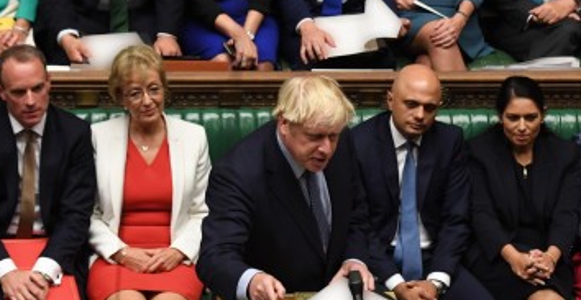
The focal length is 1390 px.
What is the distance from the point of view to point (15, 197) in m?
4.41

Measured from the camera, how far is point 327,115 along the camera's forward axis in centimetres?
380

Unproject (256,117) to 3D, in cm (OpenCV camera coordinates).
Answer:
(-12, -11, 488)

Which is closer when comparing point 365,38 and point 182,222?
point 182,222

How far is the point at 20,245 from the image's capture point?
4356 millimetres

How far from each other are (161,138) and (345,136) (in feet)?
2.07

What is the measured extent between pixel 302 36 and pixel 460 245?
4.23 ft

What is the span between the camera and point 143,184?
4.47 metres

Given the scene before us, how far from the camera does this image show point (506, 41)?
5.87 metres

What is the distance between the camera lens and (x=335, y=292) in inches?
137

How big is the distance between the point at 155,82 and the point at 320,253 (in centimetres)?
77

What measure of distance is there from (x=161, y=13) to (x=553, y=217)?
1766 millimetres

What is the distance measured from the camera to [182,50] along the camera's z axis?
5.57 m

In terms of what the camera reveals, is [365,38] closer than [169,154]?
No

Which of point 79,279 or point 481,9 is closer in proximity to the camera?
point 79,279

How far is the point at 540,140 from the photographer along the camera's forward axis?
4720 millimetres

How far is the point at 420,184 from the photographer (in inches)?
180

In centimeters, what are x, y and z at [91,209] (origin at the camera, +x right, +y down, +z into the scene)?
(-64, 19, 444)

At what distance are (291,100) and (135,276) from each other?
87cm

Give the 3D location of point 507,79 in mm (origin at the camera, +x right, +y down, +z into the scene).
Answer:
(723, -234, 4627)

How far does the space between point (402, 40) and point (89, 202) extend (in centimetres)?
183
